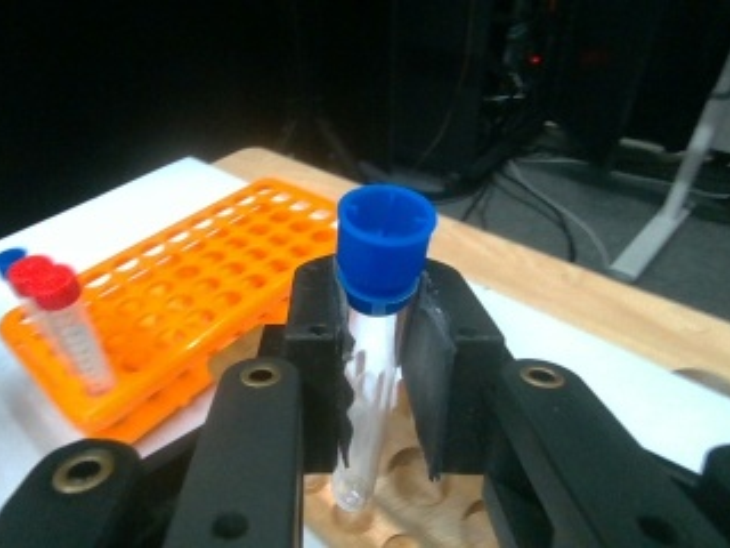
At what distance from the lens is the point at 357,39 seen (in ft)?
4.933

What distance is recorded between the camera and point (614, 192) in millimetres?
1740

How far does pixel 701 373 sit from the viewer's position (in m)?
0.350

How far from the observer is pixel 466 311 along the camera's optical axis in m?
0.079

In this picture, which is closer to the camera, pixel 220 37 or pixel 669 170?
pixel 220 37

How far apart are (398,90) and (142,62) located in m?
0.747

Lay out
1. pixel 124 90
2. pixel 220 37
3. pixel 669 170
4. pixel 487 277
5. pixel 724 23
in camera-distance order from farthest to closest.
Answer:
pixel 669 170, pixel 724 23, pixel 220 37, pixel 124 90, pixel 487 277

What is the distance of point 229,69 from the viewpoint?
141.1 centimetres

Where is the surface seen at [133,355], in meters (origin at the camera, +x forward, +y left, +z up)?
(0.276, 0.134, -0.047)

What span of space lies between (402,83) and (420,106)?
3.47 inches

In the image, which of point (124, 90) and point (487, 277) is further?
point (124, 90)

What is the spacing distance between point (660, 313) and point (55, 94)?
1096mm

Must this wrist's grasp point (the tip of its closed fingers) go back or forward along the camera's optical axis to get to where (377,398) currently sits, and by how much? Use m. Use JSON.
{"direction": "back", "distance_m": 0.020}

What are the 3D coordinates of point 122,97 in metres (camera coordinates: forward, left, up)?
(1.103, 0.564, 0.411)

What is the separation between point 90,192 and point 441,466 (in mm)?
1199

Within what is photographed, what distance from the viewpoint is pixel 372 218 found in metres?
0.073

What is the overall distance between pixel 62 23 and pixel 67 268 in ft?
3.256

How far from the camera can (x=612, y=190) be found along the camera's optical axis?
1.750 meters

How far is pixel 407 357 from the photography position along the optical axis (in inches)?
3.55

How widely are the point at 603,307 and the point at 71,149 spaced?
1058mm

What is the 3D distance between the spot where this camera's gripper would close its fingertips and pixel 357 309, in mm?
34

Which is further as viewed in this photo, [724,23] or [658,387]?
[724,23]

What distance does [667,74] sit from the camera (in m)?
1.828

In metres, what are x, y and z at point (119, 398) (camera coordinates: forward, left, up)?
(0.252, 0.130, -0.066)

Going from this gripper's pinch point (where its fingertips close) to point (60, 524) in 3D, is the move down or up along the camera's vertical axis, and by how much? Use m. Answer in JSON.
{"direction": "down", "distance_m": 0.018}

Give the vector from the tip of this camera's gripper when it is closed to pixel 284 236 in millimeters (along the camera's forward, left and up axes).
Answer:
(255, 60, 35)

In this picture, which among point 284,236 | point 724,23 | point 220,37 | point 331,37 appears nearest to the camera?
point 284,236
